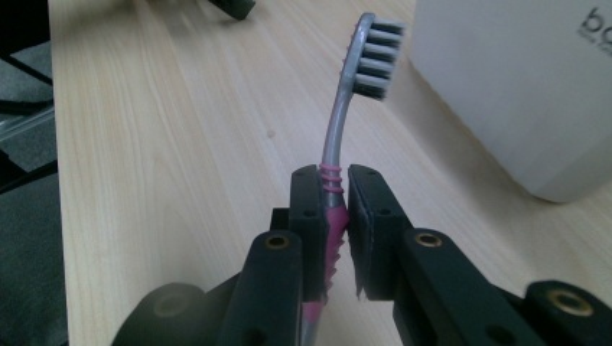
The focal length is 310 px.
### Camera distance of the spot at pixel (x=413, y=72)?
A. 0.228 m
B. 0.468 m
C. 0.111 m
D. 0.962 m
A

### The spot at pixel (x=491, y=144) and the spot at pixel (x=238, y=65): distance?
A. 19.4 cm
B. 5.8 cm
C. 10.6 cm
A

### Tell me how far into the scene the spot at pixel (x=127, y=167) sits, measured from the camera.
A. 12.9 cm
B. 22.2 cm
B

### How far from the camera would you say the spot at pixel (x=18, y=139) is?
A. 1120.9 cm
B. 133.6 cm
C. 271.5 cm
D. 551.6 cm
B

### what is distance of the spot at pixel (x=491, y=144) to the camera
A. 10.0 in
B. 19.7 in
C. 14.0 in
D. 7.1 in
D

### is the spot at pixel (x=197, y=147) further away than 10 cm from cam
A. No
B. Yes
B

